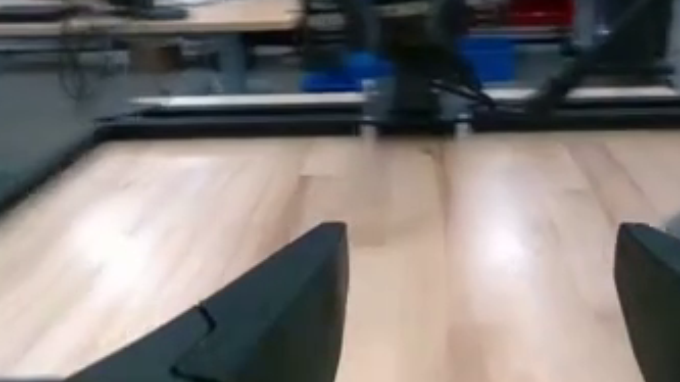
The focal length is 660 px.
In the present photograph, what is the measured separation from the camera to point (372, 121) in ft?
2.485

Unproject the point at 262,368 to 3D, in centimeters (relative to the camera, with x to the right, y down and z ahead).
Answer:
(-0.8, 1.8, 7.1)

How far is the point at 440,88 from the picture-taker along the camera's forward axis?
0.765 meters

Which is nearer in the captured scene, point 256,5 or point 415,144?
point 415,144

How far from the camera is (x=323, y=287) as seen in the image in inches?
3.59

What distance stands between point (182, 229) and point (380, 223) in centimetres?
16.6

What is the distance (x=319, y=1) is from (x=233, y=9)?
196.0 centimetres

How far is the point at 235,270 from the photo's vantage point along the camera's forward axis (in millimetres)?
507

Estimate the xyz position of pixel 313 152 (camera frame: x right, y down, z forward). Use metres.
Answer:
(-0.027, -0.043, 0.731)

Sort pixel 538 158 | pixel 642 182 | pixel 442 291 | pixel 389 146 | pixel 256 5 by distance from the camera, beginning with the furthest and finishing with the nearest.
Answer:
pixel 256 5 → pixel 389 146 → pixel 538 158 → pixel 642 182 → pixel 442 291

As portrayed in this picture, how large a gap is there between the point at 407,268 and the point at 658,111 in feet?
1.420

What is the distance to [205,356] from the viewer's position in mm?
68

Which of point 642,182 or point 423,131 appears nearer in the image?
point 642,182

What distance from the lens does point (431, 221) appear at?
551 millimetres

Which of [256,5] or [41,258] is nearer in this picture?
[41,258]

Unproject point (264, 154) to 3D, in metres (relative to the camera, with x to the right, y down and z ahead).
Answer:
(-0.079, -0.041, 0.735)

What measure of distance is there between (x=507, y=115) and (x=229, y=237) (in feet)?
1.183

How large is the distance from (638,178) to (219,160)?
0.429m

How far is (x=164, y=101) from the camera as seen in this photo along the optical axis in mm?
897

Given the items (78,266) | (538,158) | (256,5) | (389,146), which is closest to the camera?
(78,266)

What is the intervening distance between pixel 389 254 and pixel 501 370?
156 millimetres

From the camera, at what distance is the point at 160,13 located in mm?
2335

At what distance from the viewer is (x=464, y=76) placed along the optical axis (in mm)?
766
